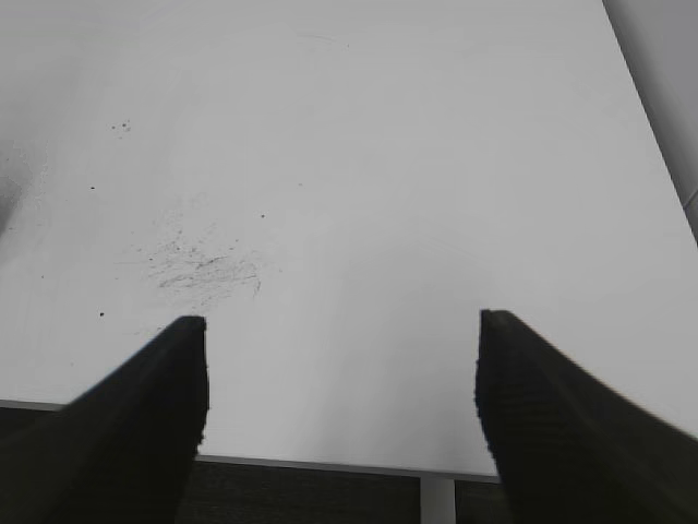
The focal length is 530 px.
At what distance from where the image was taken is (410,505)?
3.416 ft

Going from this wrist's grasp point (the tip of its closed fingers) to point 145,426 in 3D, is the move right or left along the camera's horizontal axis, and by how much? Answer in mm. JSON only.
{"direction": "left", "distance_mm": 32}

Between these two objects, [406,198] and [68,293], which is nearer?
[68,293]

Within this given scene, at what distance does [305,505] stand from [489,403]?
3.436 feet

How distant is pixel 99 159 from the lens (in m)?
0.476

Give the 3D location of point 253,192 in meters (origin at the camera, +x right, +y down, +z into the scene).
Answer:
(-0.084, -0.042, 0.456)

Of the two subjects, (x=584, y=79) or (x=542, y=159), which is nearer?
(x=542, y=159)

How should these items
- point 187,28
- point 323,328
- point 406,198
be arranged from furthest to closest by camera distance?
1. point 187,28
2. point 406,198
3. point 323,328

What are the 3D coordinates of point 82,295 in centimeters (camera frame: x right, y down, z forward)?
(-19.7, 3.9, 39.4)

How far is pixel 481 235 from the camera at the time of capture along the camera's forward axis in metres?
0.432

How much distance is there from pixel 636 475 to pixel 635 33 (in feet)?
2.122

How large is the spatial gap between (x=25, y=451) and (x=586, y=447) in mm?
74

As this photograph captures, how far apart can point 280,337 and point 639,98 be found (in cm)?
42.4

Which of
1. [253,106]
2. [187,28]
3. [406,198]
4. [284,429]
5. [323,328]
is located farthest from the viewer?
[187,28]

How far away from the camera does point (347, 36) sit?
1.934 ft

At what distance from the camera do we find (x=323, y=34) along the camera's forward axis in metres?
0.590

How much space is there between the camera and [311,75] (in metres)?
0.548

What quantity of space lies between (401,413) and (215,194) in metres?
0.237

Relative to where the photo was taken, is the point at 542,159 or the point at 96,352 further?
the point at 542,159

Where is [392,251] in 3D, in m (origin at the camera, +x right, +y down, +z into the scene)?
(0.032, 0.008, 0.421)

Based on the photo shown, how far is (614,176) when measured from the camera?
1.548 ft

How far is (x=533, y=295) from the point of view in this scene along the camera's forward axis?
400mm

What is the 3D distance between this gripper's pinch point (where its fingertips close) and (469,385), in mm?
261

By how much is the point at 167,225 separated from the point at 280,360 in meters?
0.154

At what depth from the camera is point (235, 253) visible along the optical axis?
0.419m

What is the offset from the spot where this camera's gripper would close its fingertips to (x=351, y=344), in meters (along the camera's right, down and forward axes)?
(0.001, 0.047, 0.254)

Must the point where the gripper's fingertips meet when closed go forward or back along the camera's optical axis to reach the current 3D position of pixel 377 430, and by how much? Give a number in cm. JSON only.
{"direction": "forward", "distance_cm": 21.9}
